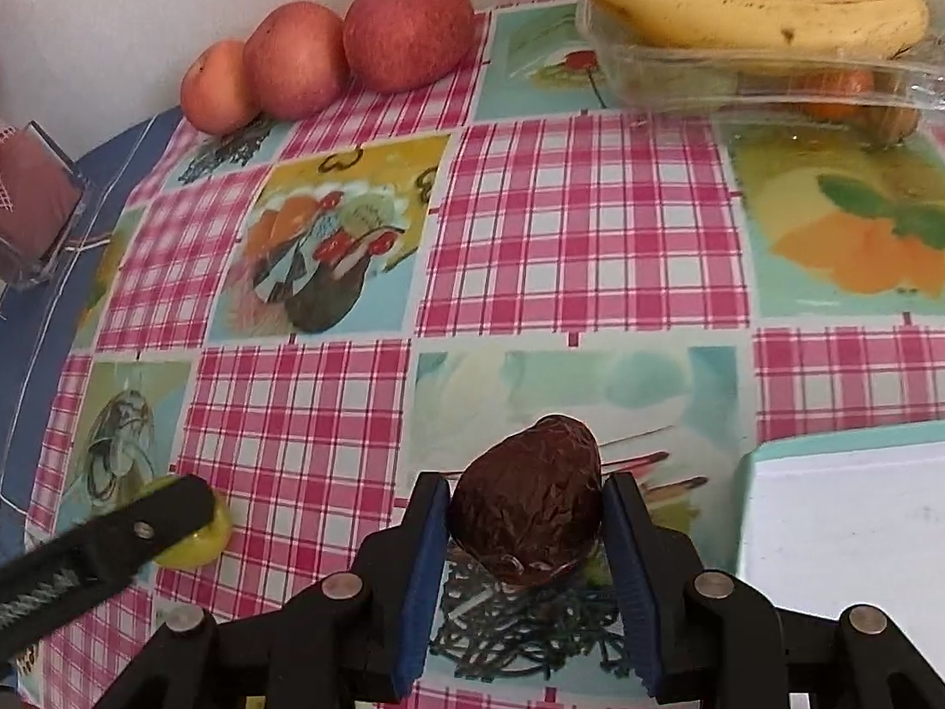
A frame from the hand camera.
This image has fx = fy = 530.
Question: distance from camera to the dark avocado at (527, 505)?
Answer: Approximately 111 mm.

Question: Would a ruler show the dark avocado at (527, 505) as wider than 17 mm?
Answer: Yes.

